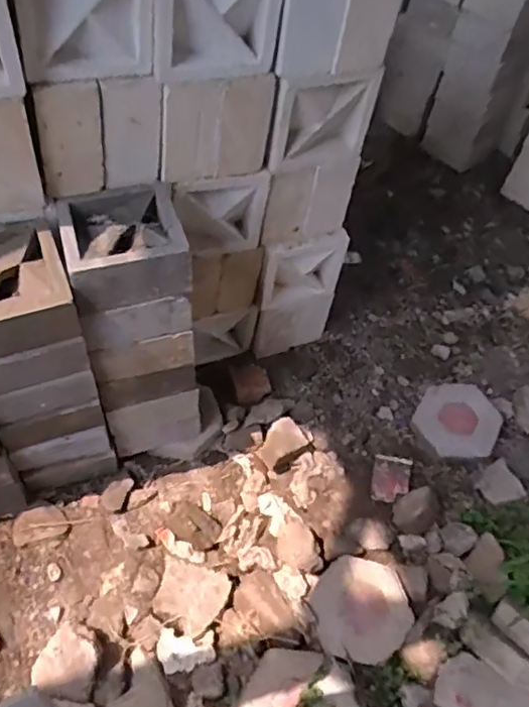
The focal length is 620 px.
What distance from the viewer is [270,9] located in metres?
1.010

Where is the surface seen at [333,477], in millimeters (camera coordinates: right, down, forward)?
(165, 300, 1507)

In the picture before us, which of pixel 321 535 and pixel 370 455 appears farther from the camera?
pixel 370 455

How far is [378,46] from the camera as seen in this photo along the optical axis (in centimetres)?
111.1

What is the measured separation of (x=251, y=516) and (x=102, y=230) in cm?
73.9

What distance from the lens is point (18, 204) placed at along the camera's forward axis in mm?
1016

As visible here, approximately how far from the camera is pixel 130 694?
1154 mm

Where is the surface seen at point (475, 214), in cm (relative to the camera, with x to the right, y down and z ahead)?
(76.5, -50.7, 228.0)

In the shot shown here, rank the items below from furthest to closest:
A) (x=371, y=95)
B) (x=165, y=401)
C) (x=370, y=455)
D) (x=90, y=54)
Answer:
(x=370, y=455), (x=165, y=401), (x=371, y=95), (x=90, y=54)

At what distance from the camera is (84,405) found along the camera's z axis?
1.194 m

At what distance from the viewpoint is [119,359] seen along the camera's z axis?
1.149m

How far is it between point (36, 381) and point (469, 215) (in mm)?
1745

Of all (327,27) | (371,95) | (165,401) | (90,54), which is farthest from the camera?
(165,401)

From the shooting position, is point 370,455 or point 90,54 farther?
point 370,455

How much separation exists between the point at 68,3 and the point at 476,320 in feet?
4.783

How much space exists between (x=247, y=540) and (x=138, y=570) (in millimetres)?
250

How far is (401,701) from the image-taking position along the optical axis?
1.263 meters

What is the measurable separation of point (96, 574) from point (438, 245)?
148.4 centimetres

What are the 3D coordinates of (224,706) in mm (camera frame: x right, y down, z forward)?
(-78, 678, 1194)

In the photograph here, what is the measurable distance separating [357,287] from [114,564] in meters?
1.101

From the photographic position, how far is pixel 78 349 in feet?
3.458

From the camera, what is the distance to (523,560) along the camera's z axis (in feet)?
4.477

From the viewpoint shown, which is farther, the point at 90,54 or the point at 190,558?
the point at 190,558
